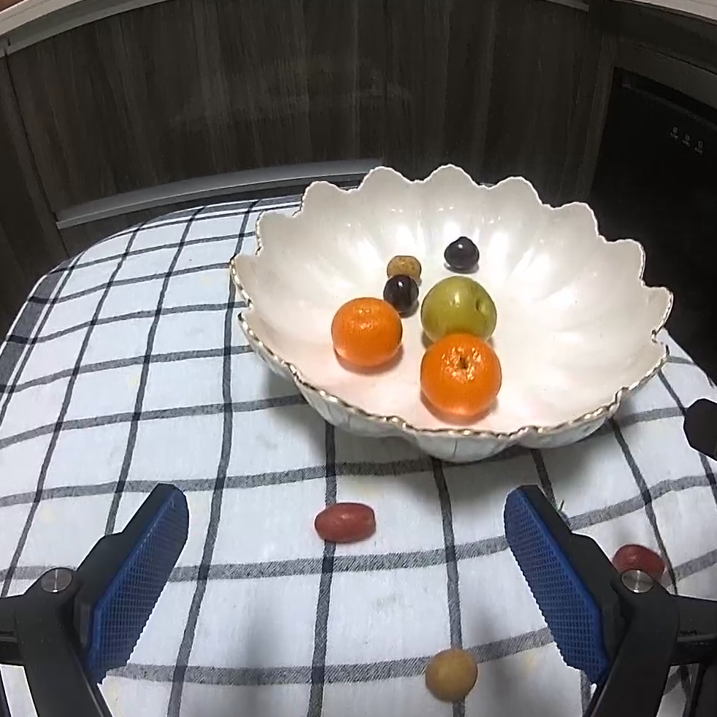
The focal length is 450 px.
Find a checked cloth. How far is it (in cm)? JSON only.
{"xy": [271, 690], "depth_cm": 15.7}
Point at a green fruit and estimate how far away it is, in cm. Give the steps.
Pixel: (458, 304)
Edges: (421, 309), (495, 306)
Apparent span = √((495 − 421)² + (309 − 306)²) = 74 px
True span ≈ 4.7 cm
Depth = focal length × true span / apparent span = 450 × 4.7 / 74 = 28.6 cm
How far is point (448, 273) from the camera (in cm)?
35.4
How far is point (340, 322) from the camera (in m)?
0.269
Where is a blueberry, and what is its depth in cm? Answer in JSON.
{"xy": [462, 255], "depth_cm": 34.5}
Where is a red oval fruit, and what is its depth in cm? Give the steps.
Pixel: (349, 522)
Edges: (315, 526), (374, 519)
Apparent span = √((374 − 315)² + (526 − 519)²) = 59 px
True span ≈ 2.9 cm
Depth = focal length × true span / apparent span = 450 × 2.9 / 59 = 22.1 cm
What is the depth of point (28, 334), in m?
0.322
